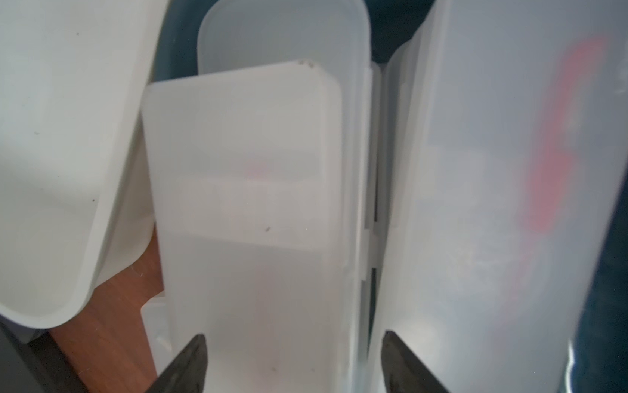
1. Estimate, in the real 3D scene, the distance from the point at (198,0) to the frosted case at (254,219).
0.089 metres
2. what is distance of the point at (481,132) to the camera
0.101 metres
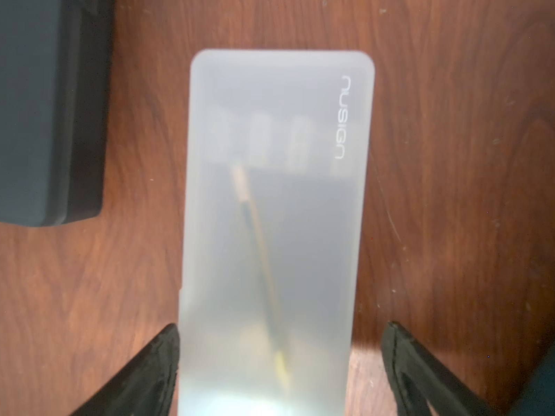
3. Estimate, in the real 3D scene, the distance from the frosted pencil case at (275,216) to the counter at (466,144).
0.092 metres
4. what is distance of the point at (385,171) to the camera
0.108 metres
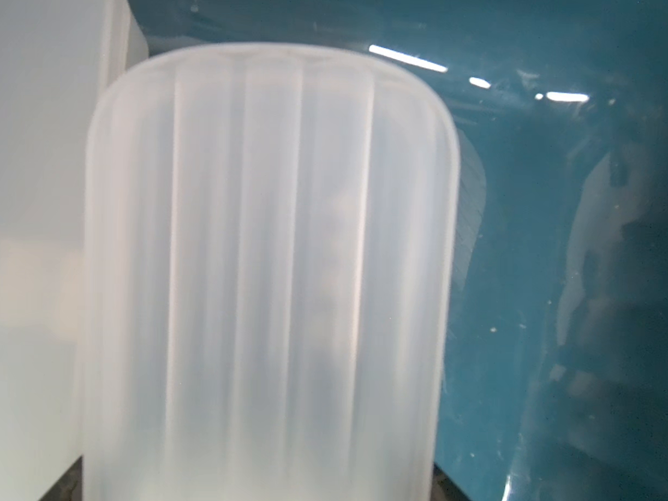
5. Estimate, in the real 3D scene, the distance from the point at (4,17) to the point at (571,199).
0.153 metres
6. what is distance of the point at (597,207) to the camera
0.123 metres
